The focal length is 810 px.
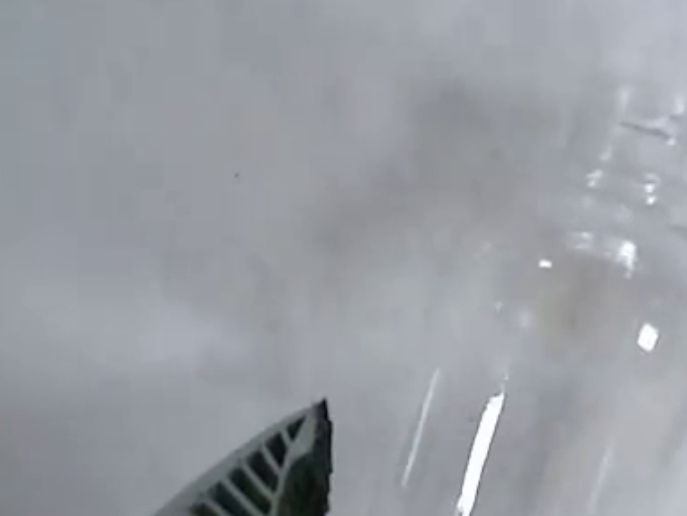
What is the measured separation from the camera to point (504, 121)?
0.131 meters

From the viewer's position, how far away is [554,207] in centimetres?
13.3

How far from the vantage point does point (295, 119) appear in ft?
0.439

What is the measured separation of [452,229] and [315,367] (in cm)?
3.4

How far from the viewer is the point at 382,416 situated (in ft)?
0.464

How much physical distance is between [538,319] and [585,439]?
0.94 inches

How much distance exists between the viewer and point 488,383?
5.47 inches

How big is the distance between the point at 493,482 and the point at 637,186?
2.25 inches

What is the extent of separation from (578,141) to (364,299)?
44mm

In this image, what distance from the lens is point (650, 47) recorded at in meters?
0.127

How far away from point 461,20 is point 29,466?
107 mm

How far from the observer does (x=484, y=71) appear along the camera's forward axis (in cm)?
13.0

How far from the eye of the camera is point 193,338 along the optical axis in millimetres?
142

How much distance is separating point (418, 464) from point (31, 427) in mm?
69

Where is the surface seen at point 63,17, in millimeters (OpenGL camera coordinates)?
(-44, 38, -134)

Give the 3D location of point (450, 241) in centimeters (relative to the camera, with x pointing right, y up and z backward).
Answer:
(1.8, 0.3, -13.5)

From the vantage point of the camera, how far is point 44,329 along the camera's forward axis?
0.471 feet

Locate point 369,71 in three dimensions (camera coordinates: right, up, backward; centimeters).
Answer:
(0.4, 3.0, -13.1)
